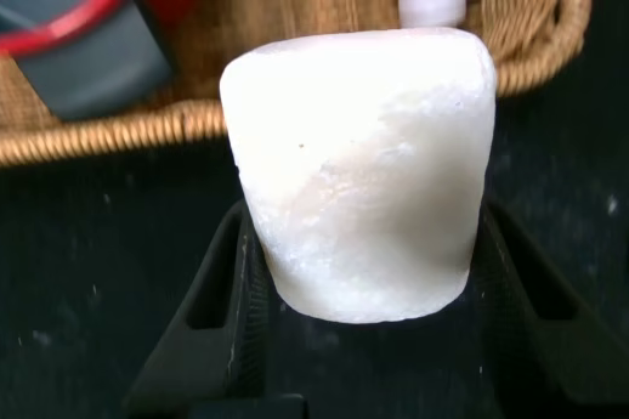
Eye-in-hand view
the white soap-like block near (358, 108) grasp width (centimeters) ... 6.1
